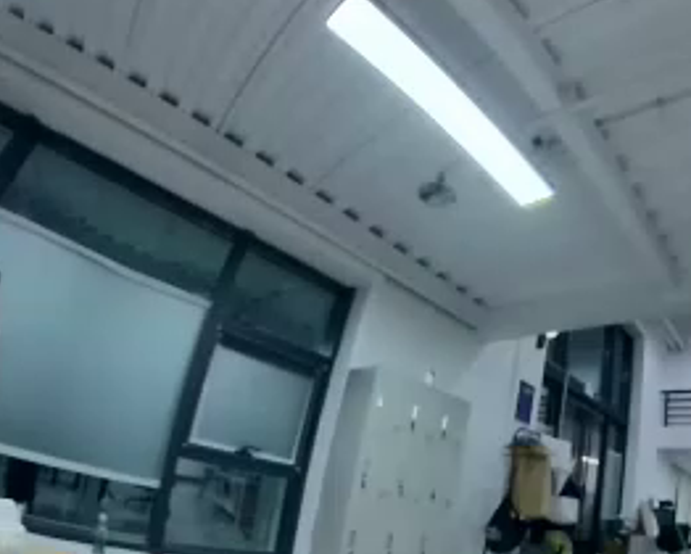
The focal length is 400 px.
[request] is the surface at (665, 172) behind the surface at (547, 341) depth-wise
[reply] no
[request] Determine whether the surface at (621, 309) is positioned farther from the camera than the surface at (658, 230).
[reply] yes
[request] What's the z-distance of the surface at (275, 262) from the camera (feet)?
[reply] Its depth is about 10.7 feet.
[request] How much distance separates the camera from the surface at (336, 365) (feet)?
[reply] Its depth is about 10.3 feet.
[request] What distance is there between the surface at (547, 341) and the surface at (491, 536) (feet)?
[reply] ~8.1 feet
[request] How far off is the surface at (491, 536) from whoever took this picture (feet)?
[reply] The surface at (491, 536) sits about 8.9 feet away.
